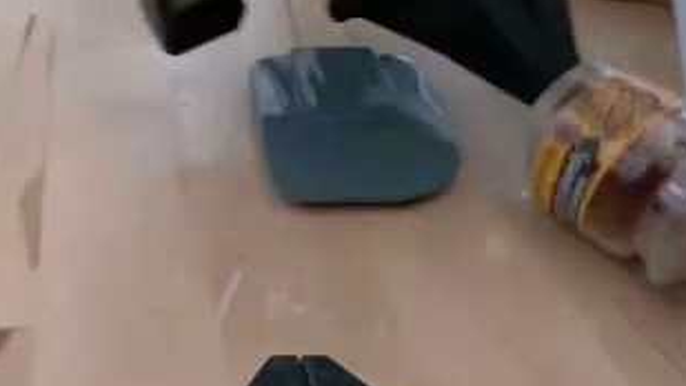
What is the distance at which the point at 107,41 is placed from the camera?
0.293 metres

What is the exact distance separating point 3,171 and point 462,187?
14.2 centimetres

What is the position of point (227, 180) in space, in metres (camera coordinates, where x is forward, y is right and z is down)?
(0.220, -0.036, -0.004)

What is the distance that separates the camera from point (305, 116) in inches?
9.57

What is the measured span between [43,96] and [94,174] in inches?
2.18

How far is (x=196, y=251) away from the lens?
193mm

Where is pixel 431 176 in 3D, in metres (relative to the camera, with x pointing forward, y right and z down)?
(0.225, 0.026, -0.004)

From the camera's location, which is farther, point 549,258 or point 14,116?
point 14,116

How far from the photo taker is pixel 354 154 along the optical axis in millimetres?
230

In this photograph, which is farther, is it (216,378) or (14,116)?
(14,116)

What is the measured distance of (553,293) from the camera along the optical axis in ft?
0.637

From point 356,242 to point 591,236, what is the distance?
0.201ft

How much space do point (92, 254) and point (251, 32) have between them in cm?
14.9

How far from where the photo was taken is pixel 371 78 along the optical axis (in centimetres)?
26.3

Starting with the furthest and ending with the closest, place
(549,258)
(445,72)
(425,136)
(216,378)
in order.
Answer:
(445,72) → (425,136) → (549,258) → (216,378)

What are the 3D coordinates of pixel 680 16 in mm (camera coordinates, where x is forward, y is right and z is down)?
(262, 109, -57)

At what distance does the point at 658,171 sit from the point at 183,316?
12.0 cm

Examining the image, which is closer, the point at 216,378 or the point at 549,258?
the point at 216,378

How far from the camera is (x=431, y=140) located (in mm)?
238

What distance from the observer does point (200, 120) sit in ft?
0.815

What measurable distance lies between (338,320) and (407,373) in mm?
22

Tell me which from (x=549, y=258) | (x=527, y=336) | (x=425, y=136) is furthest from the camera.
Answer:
(x=425, y=136)

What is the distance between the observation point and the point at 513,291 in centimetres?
19.3
